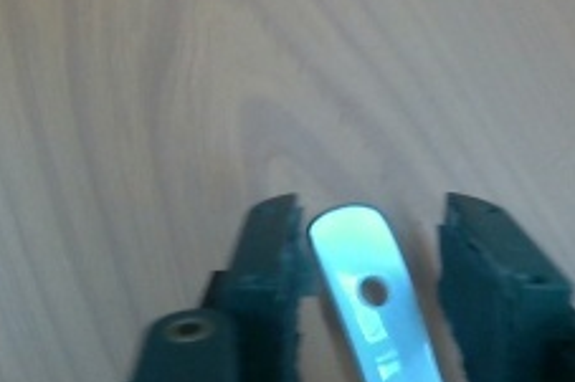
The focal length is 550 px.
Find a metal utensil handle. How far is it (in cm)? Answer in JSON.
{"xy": [378, 312], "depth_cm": 11.9}
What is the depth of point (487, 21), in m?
0.133
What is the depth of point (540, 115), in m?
0.128
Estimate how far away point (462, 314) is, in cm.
8.8
